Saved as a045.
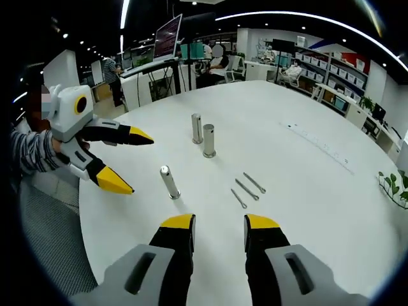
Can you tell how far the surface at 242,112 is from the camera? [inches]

16.6

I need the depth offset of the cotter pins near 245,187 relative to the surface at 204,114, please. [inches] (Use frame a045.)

-7.8

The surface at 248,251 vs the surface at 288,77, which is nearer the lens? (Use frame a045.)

surface at 248,251

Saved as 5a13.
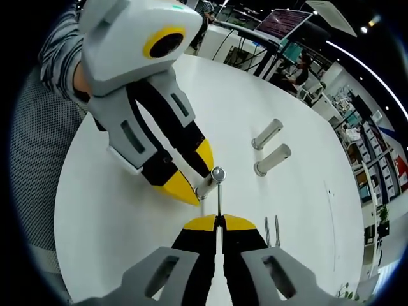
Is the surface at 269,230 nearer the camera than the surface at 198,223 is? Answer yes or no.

No

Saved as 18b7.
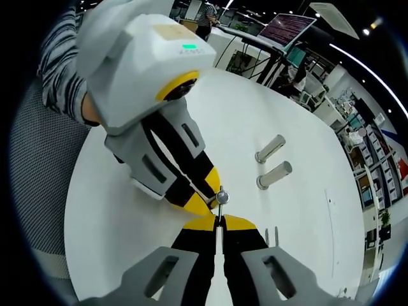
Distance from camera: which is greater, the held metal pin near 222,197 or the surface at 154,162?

held metal pin near 222,197

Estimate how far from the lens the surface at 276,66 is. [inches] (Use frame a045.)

113.6

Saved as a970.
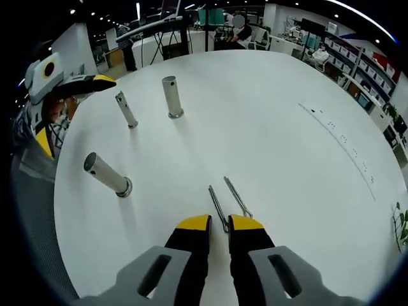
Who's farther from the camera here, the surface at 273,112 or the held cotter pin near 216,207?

surface at 273,112

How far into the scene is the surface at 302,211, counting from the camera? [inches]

4.8

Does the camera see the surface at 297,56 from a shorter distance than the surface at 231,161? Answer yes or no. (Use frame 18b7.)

No

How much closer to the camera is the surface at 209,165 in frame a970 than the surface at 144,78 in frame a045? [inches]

51.1

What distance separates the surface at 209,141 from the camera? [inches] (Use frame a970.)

6.9

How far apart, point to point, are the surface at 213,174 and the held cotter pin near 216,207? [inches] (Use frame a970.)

1.5

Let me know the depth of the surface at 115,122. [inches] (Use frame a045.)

7.3

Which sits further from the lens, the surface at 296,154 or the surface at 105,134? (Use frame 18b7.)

surface at 296,154

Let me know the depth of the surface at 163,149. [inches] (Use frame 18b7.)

7.6

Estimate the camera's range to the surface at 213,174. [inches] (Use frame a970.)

5.9

